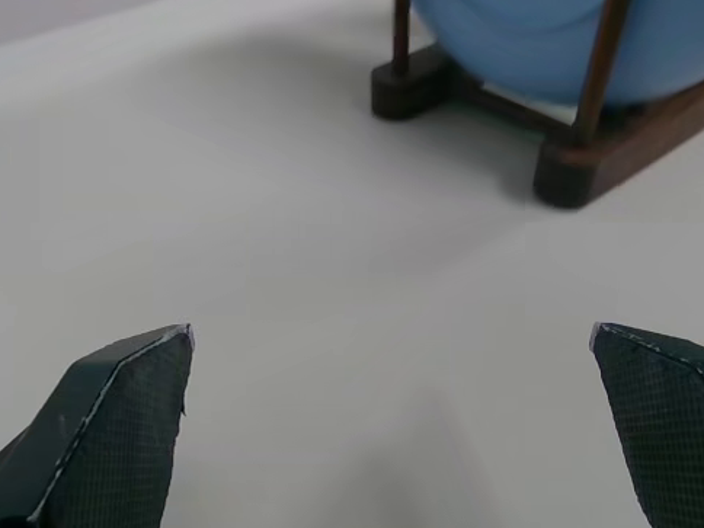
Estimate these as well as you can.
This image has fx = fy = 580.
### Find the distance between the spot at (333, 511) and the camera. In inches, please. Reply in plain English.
The camera sees the spot at (333, 511) at a depth of 5.0 in.

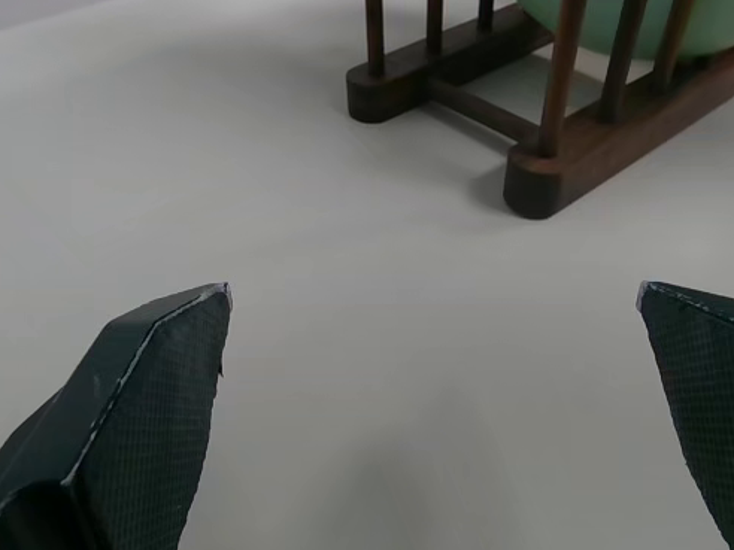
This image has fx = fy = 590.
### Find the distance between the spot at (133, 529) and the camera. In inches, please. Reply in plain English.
The camera sees the spot at (133, 529) at a depth of 2.6 in.

